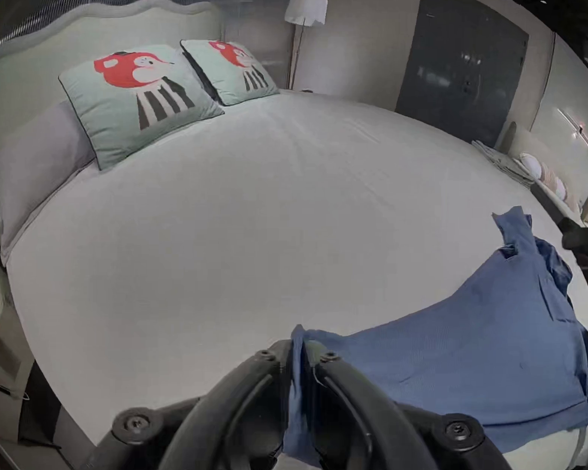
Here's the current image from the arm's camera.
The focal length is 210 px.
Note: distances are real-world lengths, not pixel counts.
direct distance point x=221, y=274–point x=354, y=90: 109.7in
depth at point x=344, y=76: 81.6in
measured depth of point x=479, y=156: 28.3in
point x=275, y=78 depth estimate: 73.7in
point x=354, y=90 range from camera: 85.1in
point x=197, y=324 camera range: 6.1in
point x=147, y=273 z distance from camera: 7.2in
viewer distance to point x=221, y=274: 7.5in
